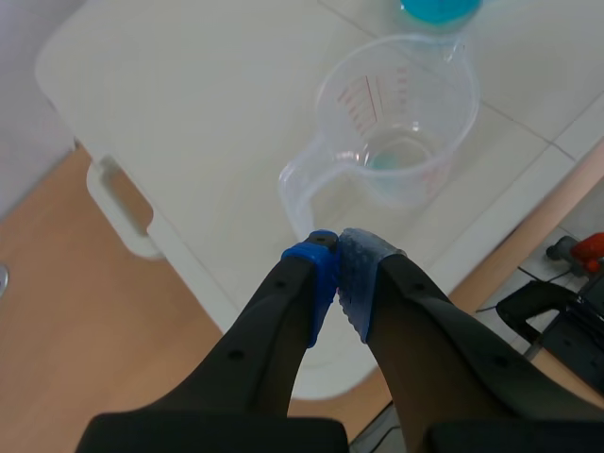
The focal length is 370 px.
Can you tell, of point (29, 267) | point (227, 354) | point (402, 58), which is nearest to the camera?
point (227, 354)

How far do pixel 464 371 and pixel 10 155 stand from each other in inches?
31.79

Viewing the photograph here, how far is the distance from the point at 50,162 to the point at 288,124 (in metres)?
0.602

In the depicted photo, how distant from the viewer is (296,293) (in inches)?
3.59

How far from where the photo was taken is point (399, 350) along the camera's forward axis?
0.307 ft

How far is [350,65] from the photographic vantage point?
0.237 m

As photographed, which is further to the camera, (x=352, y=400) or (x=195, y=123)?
(x=352, y=400)

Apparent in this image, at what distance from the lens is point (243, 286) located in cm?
28.8

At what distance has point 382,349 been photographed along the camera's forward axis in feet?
0.340

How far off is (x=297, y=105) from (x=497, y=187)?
0.177 meters

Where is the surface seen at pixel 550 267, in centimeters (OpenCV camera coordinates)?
(76.4, 10.5, 114.6)

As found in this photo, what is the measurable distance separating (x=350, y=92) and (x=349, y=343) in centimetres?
17.3

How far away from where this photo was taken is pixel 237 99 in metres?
0.347

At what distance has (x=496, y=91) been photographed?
11.18 inches

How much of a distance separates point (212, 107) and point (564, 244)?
1146mm

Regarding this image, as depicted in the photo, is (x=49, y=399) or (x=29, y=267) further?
(x=29, y=267)

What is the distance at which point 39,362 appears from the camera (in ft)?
1.913

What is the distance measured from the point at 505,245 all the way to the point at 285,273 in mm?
445

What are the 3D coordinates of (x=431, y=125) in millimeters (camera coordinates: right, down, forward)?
(97, -84, 285)

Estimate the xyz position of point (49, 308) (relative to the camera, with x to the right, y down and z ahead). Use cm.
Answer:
(-42.5, 12.3, 61.0)

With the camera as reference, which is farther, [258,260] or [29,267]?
[29,267]

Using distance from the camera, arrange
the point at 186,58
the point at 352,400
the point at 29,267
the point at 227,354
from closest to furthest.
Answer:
1. the point at 227,354
2. the point at 186,58
3. the point at 352,400
4. the point at 29,267

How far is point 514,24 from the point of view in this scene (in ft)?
0.972
